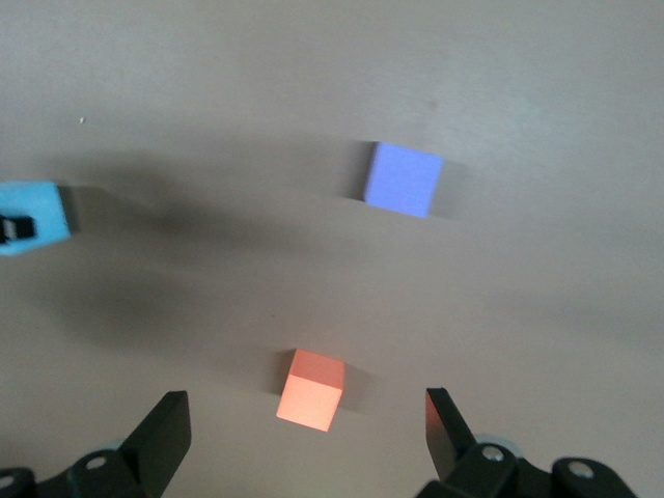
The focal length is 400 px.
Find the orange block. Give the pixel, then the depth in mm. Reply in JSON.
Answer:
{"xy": [311, 387], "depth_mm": 448}

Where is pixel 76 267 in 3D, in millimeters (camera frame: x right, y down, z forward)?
(-315, 20, 485)

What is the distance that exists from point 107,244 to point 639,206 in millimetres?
604

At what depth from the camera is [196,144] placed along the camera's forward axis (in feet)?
1.434

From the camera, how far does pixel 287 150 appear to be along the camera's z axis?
1.424 feet

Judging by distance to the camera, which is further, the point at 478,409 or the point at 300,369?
the point at 478,409

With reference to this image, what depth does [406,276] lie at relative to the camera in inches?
18.37

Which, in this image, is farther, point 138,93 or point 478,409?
point 478,409

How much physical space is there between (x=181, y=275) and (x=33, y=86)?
0.835 feet

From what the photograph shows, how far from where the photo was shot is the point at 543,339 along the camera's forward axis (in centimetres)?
48.0

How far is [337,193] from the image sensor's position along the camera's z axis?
0.444 meters

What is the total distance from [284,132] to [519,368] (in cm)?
39.7

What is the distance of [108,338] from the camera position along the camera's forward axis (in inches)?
20.13

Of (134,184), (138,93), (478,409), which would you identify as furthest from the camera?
(478,409)

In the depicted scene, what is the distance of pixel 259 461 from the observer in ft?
1.814

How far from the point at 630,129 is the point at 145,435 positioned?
0.497 meters

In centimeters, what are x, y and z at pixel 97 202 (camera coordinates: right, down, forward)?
(-27.5, -5.5, 46.1)

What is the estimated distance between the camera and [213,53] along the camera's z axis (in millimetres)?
411

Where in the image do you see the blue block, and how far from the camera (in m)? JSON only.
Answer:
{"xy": [35, 213], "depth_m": 0.406}

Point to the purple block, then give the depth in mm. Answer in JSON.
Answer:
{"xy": [403, 177], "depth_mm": 379}
